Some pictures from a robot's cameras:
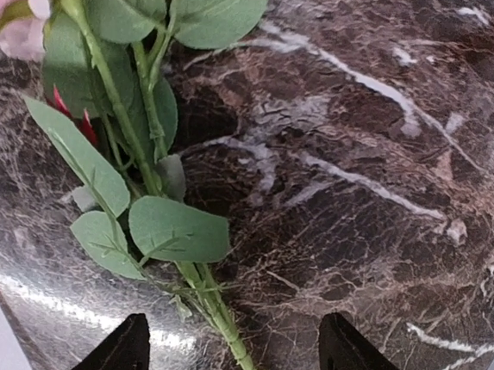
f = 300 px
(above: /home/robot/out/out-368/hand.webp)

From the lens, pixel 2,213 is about 11.0 centimetres away.
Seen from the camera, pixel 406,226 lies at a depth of 12.4 centimetres.
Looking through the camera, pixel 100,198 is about 9.3 centimetres away.
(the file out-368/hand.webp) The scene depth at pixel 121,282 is 11.8 centimetres.
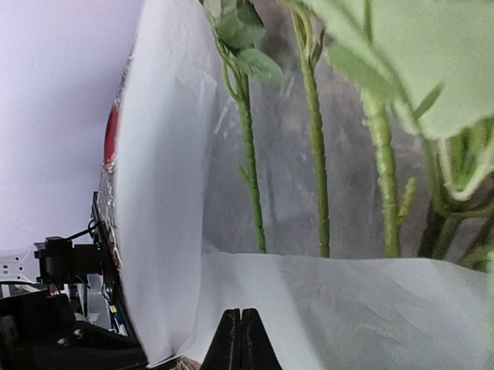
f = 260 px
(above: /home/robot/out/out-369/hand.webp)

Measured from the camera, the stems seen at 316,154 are 13.4 centimetres away.
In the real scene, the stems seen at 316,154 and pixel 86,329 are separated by 17.9 centimetres, point to point.
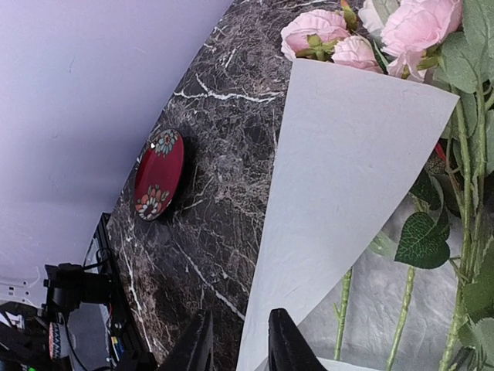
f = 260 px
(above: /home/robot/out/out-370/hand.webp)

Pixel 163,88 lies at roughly 53.1 centimetres from the camera.
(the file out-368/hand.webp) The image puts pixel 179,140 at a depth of 11.3 centimetres.
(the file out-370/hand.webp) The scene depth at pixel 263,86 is 32.8 centimetres.
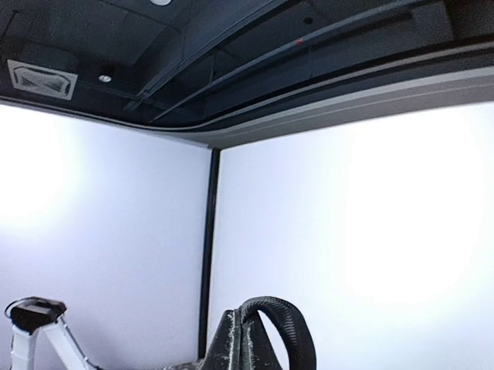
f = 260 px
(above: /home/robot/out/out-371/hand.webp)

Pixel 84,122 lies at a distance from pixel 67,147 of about 10.8 centimetres.
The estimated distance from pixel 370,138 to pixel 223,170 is 61.5 centimetres.
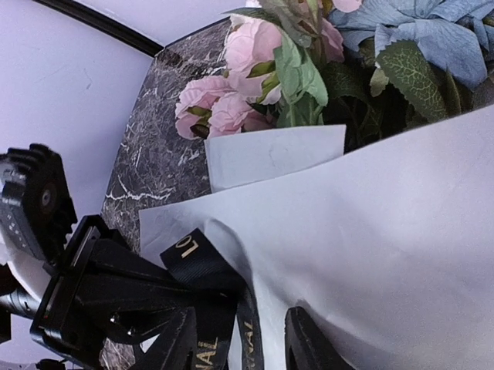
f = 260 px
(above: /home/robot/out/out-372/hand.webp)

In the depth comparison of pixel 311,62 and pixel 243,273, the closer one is pixel 311,62.
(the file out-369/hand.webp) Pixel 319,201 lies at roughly 13.1 centimetres from the camera.
